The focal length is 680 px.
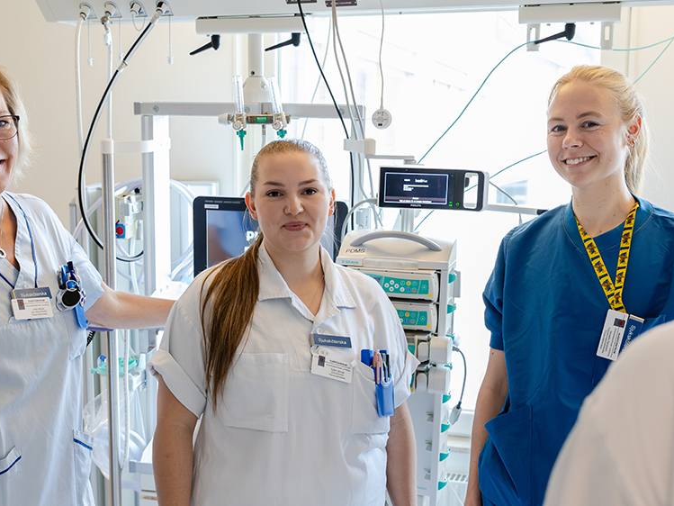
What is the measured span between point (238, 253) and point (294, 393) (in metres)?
1.18

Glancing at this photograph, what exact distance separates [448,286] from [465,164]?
1226mm

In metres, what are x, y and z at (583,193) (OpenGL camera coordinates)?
(0.52, 0.13, -1.48)

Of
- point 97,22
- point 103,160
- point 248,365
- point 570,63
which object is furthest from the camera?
point 570,63

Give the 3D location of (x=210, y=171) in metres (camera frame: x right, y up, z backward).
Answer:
(-0.58, 0.37, -3.08)

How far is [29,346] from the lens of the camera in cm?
139

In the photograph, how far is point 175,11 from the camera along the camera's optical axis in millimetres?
2002

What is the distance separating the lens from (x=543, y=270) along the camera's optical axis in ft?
5.06

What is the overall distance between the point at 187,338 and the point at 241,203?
3.55ft

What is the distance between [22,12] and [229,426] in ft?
8.01

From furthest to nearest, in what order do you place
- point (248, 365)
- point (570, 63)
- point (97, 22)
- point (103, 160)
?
point (570, 63) → point (97, 22) → point (103, 160) → point (248, 365)

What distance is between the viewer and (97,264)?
8.63 ft

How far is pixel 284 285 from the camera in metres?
1.38

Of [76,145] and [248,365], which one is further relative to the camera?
[76,145]

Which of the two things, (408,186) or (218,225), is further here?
(218,225)

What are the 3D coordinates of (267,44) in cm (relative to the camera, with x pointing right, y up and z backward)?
(-31, 93, -302)

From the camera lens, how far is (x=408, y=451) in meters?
1.49

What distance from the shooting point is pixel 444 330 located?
1822 mm

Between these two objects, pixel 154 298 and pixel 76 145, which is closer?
pixel 154 298

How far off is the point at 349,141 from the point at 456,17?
3.89 feet

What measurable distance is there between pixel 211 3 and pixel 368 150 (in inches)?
24.8

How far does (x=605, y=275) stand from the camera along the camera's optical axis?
1.45m

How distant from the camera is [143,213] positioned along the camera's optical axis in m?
2.19
